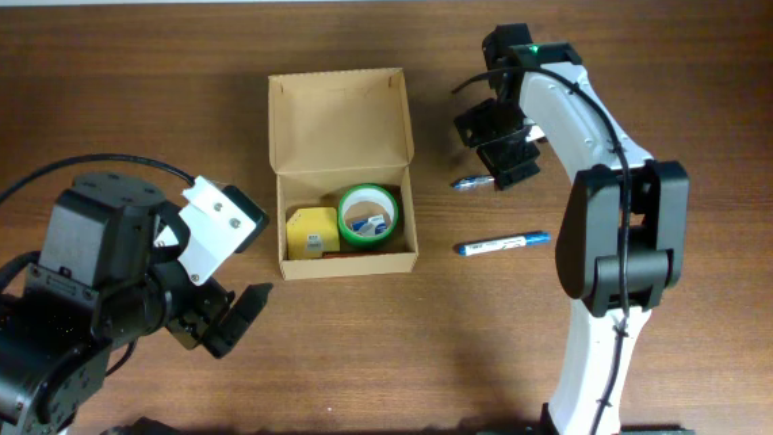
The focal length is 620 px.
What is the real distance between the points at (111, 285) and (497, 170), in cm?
57.7
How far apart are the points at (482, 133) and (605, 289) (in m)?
0.348
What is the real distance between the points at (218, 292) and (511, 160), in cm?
49.7
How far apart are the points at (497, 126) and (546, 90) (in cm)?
16.9
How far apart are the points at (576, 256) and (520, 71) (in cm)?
22.8
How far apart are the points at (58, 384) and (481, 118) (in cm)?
66.5
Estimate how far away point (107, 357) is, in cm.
38.5
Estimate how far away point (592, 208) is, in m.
0.521
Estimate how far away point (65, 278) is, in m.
0.380
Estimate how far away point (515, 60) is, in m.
0.693
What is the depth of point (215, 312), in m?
0.491
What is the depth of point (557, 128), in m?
0.623
